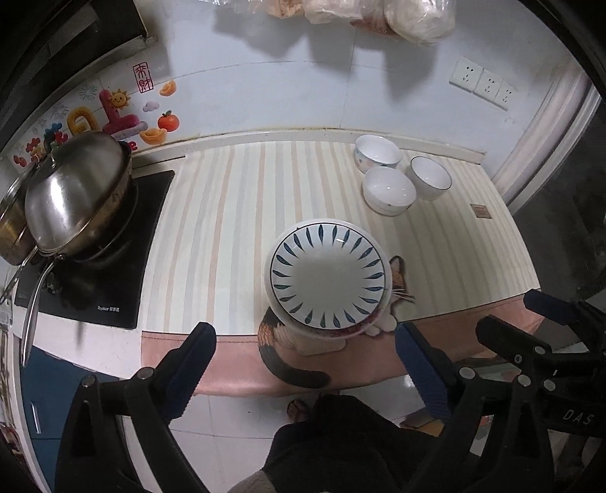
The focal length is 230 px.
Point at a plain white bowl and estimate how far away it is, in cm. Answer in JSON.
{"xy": [388, 190], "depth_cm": 44.7}
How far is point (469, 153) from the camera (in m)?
0.565
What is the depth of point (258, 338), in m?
0.333
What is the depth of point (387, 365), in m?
0.322
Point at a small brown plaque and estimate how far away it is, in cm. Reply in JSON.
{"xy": [480, 211], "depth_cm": 49.2}
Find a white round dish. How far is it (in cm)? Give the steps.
Pixel: (327, 271)
Opposite edges: (265, 278), (391, 278)
Apparent span = 391 - 265 = 126 px
Physical span ~ 19.5 cm
Depth = focal length * physical span / apparent span = 230 * 19.5 / 126 = 35.6 cm
